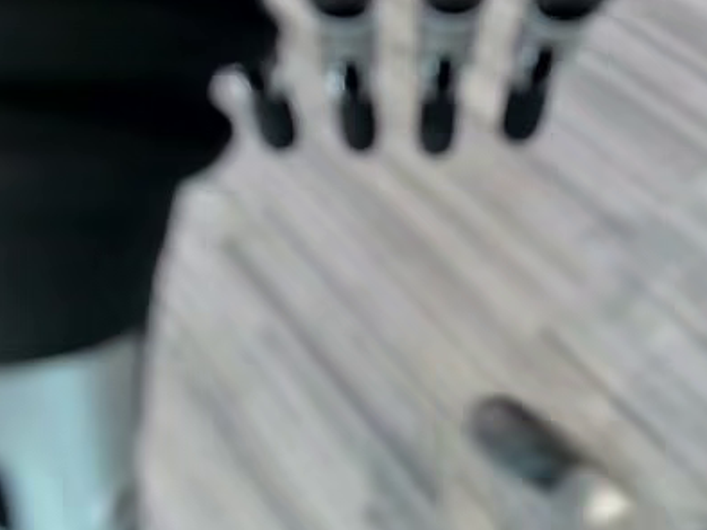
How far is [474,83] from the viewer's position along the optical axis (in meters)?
0.725

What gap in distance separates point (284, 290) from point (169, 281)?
0.173 meters

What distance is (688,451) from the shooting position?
523 mm

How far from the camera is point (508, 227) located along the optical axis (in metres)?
0.647

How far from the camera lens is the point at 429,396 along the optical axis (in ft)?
2.034

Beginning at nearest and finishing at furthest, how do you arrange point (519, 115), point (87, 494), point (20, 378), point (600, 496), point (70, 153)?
point (70, 153), point (20, 378), point (519, 115), point (87, 494), point (600, 496)

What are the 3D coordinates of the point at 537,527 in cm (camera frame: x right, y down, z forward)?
(18.0, 25.5, 54.8)

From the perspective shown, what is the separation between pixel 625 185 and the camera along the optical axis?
0.618 m

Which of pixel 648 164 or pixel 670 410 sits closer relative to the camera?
pixel 670 410

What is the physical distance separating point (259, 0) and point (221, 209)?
74.1 centimetres

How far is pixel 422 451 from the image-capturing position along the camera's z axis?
0.604 metres

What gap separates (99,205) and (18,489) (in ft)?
0.258

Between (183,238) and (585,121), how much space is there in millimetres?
549

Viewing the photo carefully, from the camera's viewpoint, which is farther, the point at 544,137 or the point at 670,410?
the point at 544,137

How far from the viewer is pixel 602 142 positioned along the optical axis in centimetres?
64.3

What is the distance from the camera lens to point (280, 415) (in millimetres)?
673

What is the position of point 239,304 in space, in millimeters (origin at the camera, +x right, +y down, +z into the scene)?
(-143, 49, 739)

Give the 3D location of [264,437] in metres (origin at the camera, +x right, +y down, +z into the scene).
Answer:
(-0.100, 0.197, 0.671)

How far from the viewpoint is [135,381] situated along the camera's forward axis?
0.577 ft

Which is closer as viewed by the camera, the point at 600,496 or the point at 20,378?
the point at 20,378

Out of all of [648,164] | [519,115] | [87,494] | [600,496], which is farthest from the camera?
[648,164]

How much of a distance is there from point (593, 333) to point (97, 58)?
1.943ft

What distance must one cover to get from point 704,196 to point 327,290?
444 millimetres
